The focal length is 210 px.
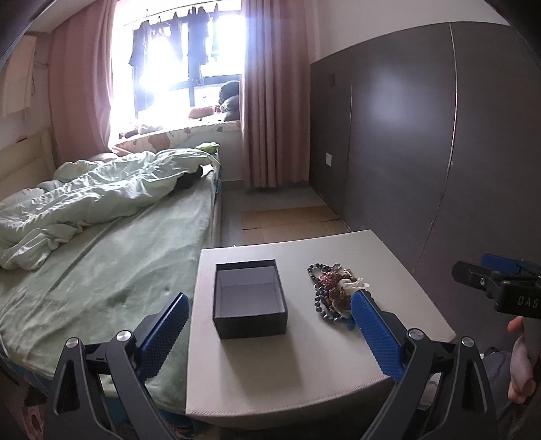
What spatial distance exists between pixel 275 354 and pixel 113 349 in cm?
26.1

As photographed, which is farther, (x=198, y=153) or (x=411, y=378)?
(x=198, y=153)

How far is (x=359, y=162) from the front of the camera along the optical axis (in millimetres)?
1123

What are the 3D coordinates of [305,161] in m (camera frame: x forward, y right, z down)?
(1.853, 0.320, -0.537)

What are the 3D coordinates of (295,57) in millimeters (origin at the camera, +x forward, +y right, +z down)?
(1351, 204, -1342)

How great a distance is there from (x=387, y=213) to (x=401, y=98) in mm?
565

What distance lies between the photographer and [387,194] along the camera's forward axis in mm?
913

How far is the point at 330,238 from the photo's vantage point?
19.91 inches

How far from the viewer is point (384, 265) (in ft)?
1.337

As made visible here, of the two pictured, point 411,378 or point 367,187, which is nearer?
point 411,378

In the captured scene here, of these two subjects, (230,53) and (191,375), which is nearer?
(191,375)

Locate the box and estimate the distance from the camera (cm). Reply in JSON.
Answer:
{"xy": [250, 299], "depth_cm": 34.6}

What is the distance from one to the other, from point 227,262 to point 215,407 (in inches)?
11.74

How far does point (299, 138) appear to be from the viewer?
1.728 m

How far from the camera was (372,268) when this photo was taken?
15.90 inches

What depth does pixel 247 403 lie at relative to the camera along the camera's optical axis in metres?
0.189

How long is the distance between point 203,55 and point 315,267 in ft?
7.621

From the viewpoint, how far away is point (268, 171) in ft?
5.909
